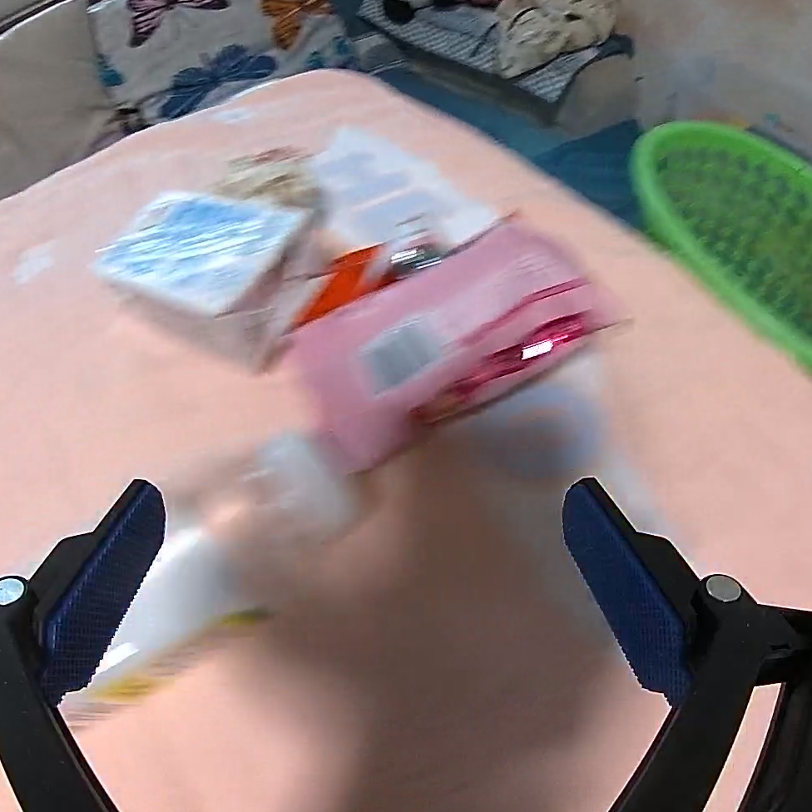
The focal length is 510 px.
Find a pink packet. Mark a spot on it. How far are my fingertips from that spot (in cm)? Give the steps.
Where the fingertips would meet: pixel (357, 475), depth ≈ 13.1 cm
Pink packet: pixel (428, 349), depth ≈ 18.1 cm
Ahead = object depth − fingertip depth = 18.1 − 13.1 = 5.0 cm
Right of the fingertips ≈ 2.5 cm
Down from the fingertips ≈ -3.2 cm
Straight-line distance = √(ahead² + right² + down²) = √(5.0² + 2.5² + (-3.2)²) = 6.4 cm
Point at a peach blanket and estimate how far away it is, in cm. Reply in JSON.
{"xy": [446, 698], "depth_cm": 13.8}
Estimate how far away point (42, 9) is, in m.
1.10
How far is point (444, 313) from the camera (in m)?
0.18
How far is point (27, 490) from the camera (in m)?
0.20
